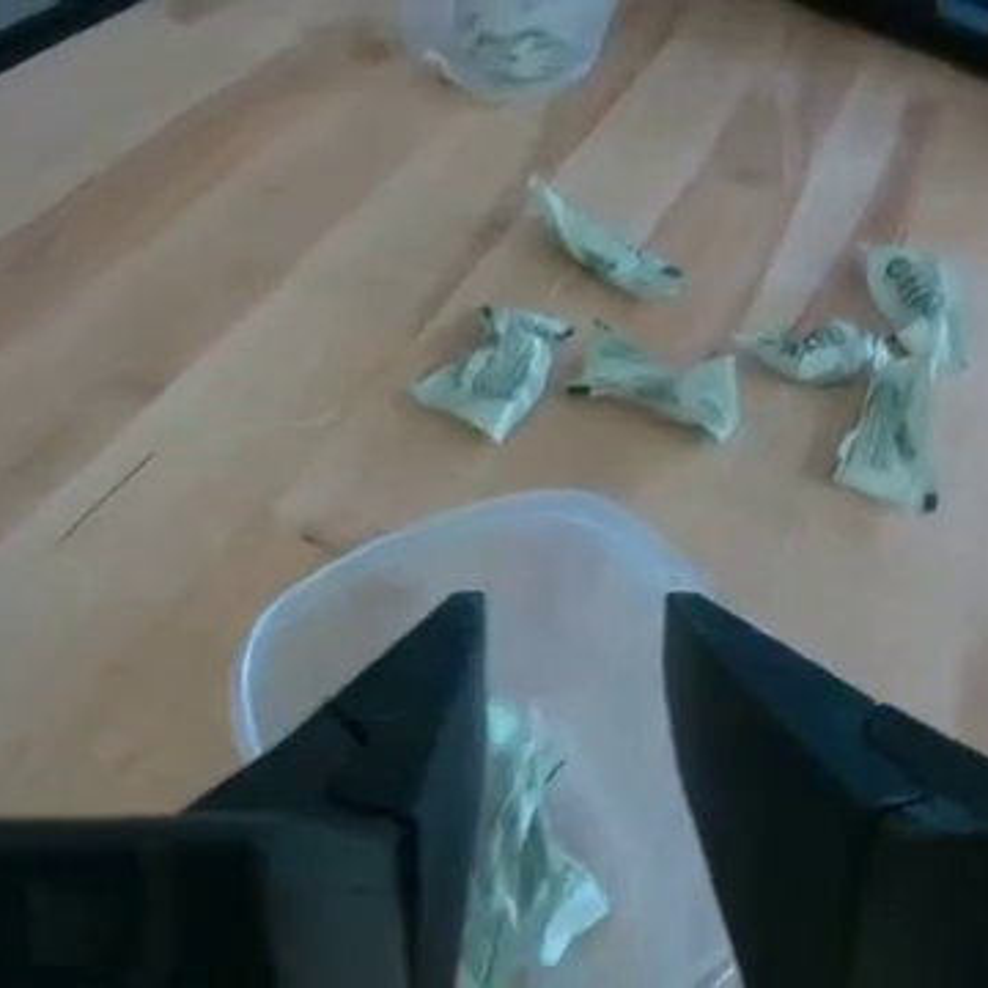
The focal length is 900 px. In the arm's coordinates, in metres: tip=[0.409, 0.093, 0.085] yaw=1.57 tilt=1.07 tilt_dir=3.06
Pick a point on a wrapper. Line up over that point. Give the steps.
Wrapper: at (522, 835)
Where the gripper would land: (511, 846)
Error right in the image ≈ 0.002 m
Error up in the image ≈ 0.003 m
Image right, in the arm's axes = (cos(yaw), sin(yaw)) = (cos(1.57), sin(1.57)) = (0.001, 1.000)
Image up, in the arm's axes = (-sin(yaw), cos(yaw)) = (-1.000, 0.001)
Move = error right × image right + error up × image up = 0.002 × (0.001, 1.000) + 0.003 × (-1.000, 0.001) = (-0.003, 0.002) m
Target = tip + move = (0.409, 0.093) + (-0.003, 0.002) = (0.406, 0.095) m
Distance to move = √((-0.003)² + 0.002²) = 0.004 m
Lined up before the move (within 0.02 m)? 0.004 < 0.02, so yes
